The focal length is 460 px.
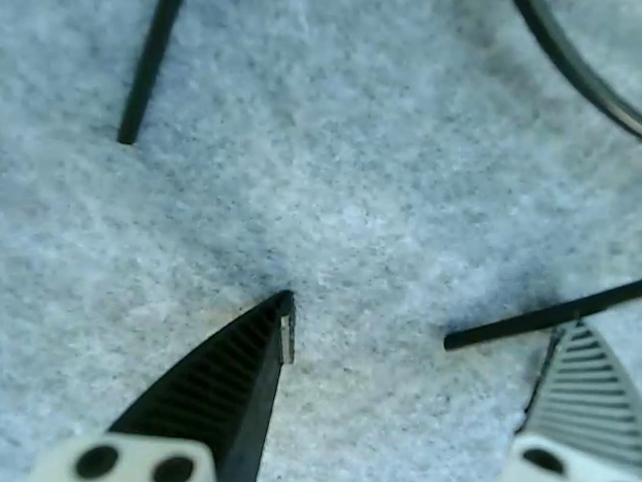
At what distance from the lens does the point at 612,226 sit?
10.2cm

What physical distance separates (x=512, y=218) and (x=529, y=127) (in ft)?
0.067

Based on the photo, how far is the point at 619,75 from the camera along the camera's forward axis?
8.6cm

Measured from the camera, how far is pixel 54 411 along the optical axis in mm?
144

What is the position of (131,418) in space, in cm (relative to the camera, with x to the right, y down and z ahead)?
(-3.4, 3.1, 8.3)

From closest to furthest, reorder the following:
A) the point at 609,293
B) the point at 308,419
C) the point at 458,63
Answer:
the point at 458,63, the point at 609,293, the point at 308,419

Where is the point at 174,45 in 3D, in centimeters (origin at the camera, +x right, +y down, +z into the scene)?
(-2.7, -3.6, 8.6)

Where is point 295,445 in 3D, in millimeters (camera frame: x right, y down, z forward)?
(-8, 65, 148)

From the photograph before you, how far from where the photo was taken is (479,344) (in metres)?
0.122

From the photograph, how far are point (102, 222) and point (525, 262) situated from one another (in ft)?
0.321

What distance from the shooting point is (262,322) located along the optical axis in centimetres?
10.9

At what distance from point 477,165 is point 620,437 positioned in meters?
0.055

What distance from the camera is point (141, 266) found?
113 millimetres

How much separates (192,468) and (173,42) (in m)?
0.074

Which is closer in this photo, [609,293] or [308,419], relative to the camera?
[609,293]

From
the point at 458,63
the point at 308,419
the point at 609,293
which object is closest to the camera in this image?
the point at 458,63

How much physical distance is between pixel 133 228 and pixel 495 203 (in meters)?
0.081

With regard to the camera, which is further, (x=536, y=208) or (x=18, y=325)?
(x=18, y=325)

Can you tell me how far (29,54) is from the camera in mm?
88

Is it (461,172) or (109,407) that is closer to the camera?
(461,172)

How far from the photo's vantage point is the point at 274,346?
10.9 cm

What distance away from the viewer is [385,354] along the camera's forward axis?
0.126m

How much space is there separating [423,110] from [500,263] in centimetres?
4.1
